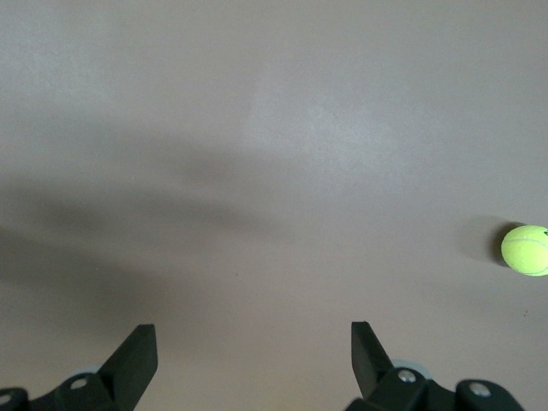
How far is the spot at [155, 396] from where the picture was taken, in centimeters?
The depth is 51.8 cm.
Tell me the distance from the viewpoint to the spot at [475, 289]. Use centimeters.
47.9 cm.
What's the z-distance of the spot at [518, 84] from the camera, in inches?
About 16.7 in.
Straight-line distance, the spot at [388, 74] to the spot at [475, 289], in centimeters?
It's about 33.1 cm.
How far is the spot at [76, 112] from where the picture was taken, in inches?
Its depth is about 17.2 in.
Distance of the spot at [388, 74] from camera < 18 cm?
no
